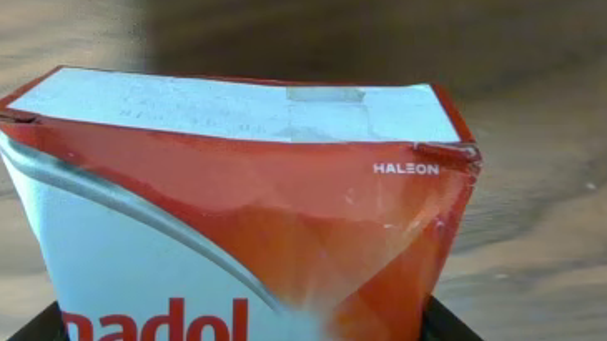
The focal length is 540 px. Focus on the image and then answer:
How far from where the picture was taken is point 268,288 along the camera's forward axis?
0.074 m

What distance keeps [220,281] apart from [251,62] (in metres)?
0.064

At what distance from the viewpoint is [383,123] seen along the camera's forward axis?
8.2 cm

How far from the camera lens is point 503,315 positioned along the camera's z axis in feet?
0.483

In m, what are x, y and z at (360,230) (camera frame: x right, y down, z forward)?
(0.007, 0.008, 0.074)

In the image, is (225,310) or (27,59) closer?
(225,310)

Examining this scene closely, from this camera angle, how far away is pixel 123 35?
0.122 metres

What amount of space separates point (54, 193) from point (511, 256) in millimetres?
112

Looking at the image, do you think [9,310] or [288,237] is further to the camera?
[9,310]

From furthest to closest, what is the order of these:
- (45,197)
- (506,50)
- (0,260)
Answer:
1. (0,260)
2. (506,50)
3. (45,197)

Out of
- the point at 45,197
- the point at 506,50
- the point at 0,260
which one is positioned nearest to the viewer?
the point at 45,197

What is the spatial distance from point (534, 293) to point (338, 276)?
88mm

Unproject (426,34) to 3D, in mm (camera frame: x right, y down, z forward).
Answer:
(27, -30, 120)

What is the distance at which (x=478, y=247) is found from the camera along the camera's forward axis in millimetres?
140

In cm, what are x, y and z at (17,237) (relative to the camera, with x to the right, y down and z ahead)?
(-8.0, 1.9, 14.5)

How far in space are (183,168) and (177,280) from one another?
0.59 inches

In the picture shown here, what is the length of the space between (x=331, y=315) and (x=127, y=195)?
0.032 meters

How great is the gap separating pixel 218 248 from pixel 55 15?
3.25 inches

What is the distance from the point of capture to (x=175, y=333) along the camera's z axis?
73mm

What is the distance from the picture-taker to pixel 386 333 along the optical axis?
0.263 feet

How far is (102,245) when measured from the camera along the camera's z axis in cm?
7.0

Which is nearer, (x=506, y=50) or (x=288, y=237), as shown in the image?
(x=288, y=237)

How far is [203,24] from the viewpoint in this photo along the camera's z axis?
0.120 m
